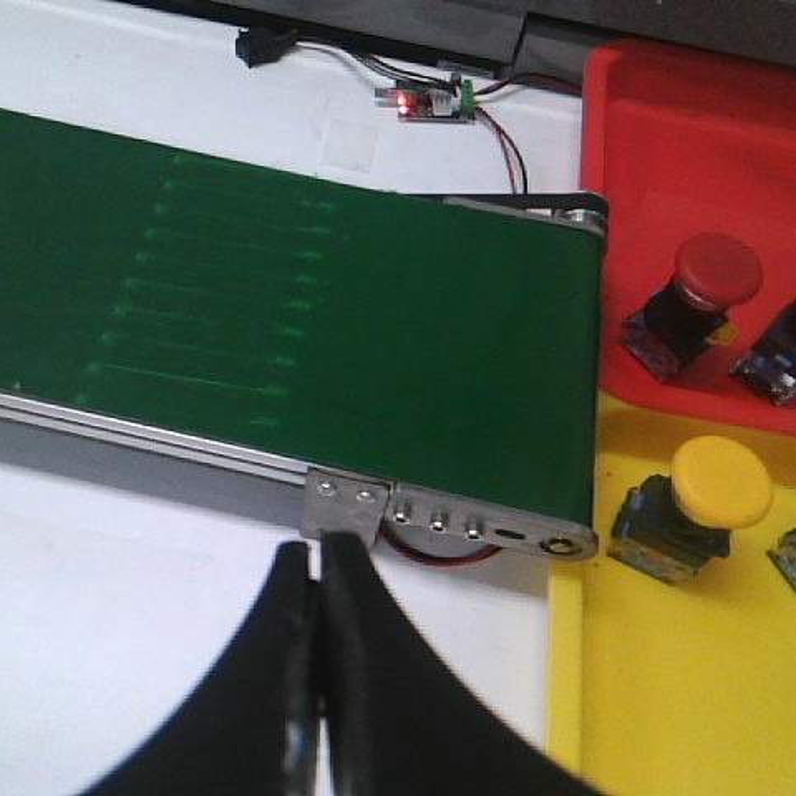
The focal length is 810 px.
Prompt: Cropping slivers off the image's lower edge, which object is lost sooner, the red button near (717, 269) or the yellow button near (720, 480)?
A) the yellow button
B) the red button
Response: A

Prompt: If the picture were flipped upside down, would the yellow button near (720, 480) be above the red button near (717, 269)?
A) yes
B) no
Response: A

